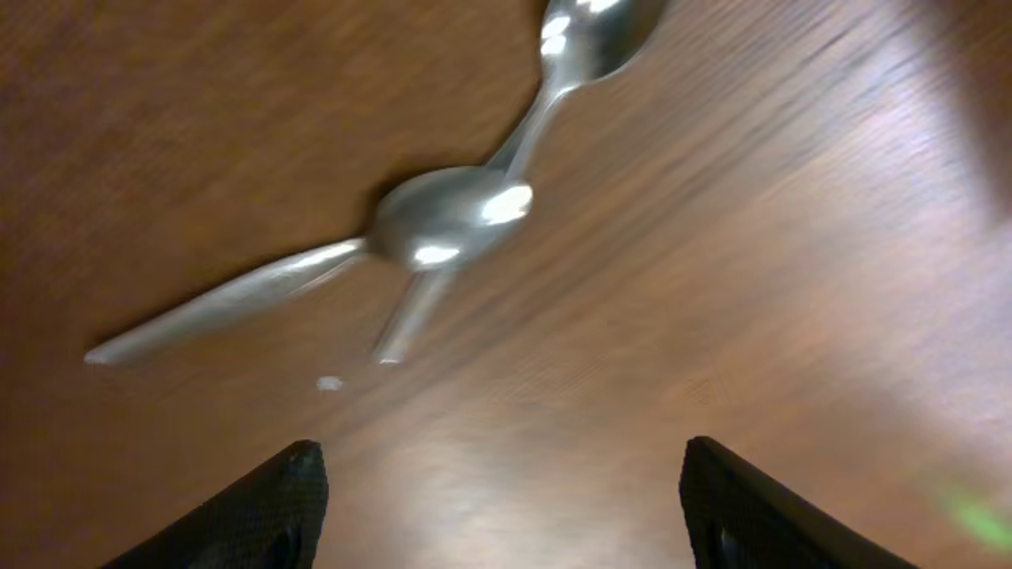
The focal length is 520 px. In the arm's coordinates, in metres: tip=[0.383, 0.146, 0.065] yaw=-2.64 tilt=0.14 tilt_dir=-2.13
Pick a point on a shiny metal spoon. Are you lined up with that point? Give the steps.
Shiny metal spoon: pixel (451, 212)
Going straight down, the gripper lands at: (476, 302)
Offset right in the picture: about -0.008 m
Offset up in the picture: about 0.029 m
Picture right, in the arm's axes = (cos(yaw), sin(yaw)) = (cos(-2.64), sin(-2.64)) = (-0.877, -0.481)
Picture up, in the arm's axes = (-sin(yaw), cos(yaw)) = (0.481, -0.877)
Move = offset right * picture right + offset up * picture up = -0.008 * (-0.877, -0.481) + 0.029 * (0.481, -0.877) = (0.021, -0.022) m
Target = tip + move = (0.383, 0.146) + (0.021, -0.022) = (0.404, 0.124) m
Distance to move = sqrt(0.021^2 + (-0.022)^2) = 0.030 m
Lined up (within 0.02 m)? 0.030 >= 0.02, so no
